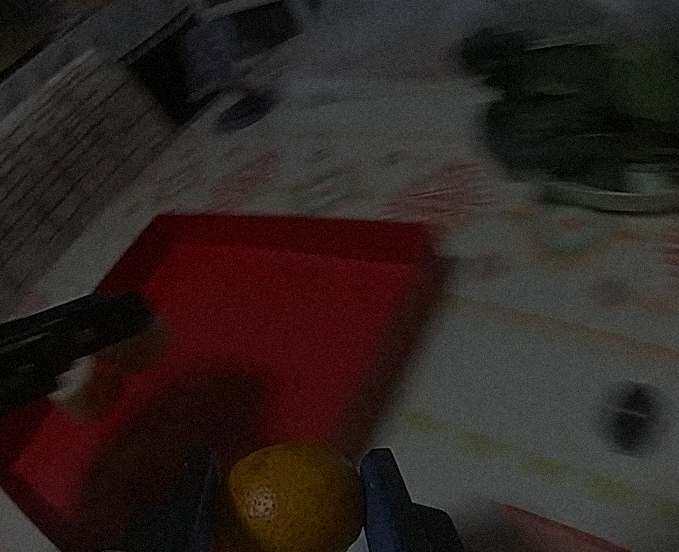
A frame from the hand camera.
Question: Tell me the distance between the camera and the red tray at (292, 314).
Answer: ~31.7 cm.

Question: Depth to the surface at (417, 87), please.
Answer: ~47.3 cm.

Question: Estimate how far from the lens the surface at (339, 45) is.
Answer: ~50.2 cm.

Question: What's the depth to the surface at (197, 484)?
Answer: ~9.6 cm.

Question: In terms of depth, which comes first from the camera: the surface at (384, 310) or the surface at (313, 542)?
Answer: The surface at (313, 542).

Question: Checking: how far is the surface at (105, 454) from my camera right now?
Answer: ~28.8 cm.

